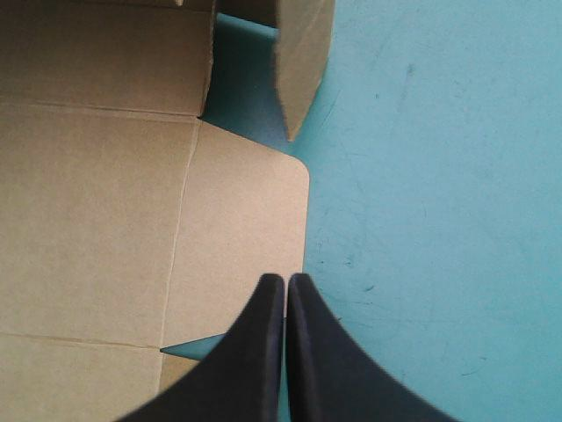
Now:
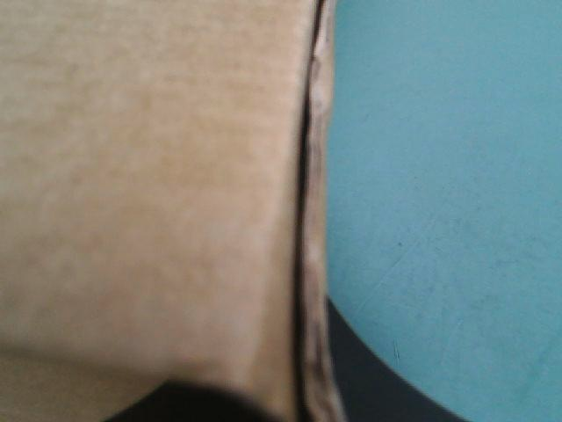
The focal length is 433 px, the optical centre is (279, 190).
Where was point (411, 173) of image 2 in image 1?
out of view
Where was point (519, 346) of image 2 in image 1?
[371, 47]
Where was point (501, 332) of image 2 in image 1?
[360, 41]
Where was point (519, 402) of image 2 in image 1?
[372, 74]
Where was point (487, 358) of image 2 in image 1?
[353, 55]
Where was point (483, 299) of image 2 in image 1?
[349, 26]
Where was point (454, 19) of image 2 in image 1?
out of view
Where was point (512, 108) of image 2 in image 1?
out of view
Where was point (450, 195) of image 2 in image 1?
out of view
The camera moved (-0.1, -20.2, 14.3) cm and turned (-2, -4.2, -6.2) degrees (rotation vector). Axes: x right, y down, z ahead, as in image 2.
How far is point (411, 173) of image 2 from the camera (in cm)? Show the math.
Same point in image 1: out of view, so can't triangulate
Estimated depth ≈ 24.4 cm
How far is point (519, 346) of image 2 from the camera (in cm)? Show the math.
Same point in image 1: (371, 47)
Lens distortion: small
Without the rotation = (371, 47) rotated by (2, 4.2, 6.2) degrees = (422, 40)
Shift in y = 40 − 346 = -306 px
Pixels from centre = 40 − 190 = -150 px
Depth = (focal length × move down − pixels from centre × move ahead) / shift = (433 × (-20.2) − (-150) × 14.3) / (-306) = (-8746.6 − (-2145)) / (-306) = -6601.6 / (-306) = 21.6 cm
